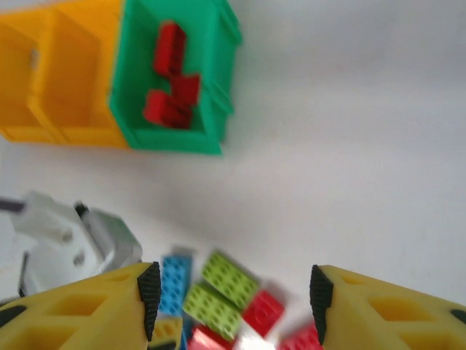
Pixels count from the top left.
Q: Suppose a light puff of air blows the blue lego at [177, 265] slightly toward the camera's right. Do the blue lego at [177, 265] and the red lego at [264, 311] end up closer together or further apart?
A: closer together
Q: Does moving the blue lego at [177, 265] rightward, as the camera sees it, eat into the gap between it and the red lego at [264, 311]?
A: yes
